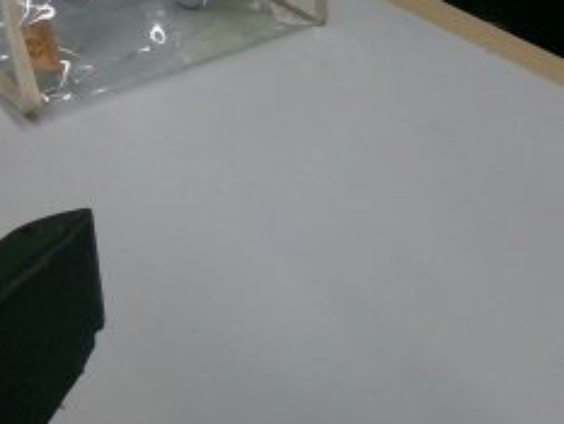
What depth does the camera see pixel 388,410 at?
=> 20.8 cm
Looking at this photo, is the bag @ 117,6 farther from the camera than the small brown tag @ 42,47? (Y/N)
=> Y
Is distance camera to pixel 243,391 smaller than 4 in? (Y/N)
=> N
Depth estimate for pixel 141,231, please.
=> 26.0 cm
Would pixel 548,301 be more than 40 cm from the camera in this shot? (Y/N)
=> N
